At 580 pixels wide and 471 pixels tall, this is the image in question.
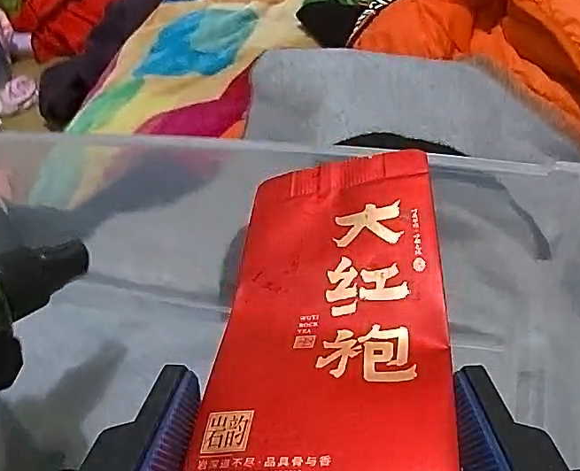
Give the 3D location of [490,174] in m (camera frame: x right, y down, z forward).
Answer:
(0.061, -0.019, 0.158)

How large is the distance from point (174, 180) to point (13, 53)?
44.12 inches

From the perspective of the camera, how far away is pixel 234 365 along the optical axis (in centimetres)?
12.2

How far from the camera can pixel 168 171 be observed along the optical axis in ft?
0.639

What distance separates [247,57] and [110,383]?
0.456 metres

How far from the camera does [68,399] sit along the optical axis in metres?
0.197

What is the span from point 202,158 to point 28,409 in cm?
12.2

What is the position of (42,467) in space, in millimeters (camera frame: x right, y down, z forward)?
(-92, 85, 175)

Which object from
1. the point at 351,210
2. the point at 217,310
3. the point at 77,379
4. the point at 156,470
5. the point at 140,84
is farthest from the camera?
the point at 140,84

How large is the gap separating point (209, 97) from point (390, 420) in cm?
46.9

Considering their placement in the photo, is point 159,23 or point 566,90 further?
point 159,23

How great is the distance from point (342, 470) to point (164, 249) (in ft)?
0.500

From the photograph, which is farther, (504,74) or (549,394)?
(504,74)

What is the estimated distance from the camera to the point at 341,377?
11.1 cm

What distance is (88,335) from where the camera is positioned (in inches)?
8.72

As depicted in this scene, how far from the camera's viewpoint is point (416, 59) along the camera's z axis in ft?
1.184

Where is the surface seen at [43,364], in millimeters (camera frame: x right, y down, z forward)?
(-105, 54, 212)

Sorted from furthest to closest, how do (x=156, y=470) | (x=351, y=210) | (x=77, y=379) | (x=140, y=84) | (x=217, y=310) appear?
(x=140, y=84)
(x=217, y=310)
(x=77, y=379)
(x=351, y=210)
(x=156, y=470)

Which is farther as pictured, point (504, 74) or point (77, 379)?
point (504, 74)

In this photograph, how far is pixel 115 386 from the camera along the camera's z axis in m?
0.201

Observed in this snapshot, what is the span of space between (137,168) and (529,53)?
1.044ft

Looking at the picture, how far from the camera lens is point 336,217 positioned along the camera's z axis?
0.149 meters

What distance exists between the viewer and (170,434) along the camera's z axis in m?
0.097
